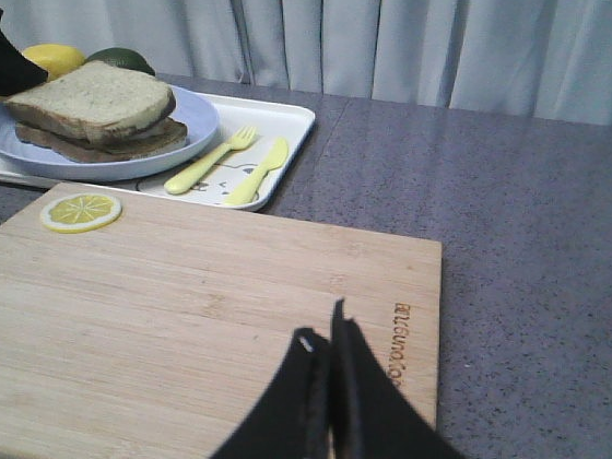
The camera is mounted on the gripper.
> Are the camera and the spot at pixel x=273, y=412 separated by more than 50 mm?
yes
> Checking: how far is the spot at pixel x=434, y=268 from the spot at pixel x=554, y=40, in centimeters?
I get 45.0 cm.
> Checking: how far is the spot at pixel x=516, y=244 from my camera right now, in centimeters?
Looks like 45.5 cm.
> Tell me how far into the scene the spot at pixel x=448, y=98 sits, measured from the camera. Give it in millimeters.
I'd say 749 mm.
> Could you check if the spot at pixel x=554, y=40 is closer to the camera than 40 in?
yes
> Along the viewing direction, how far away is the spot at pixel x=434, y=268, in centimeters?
Somewhere near 39.1 cm.
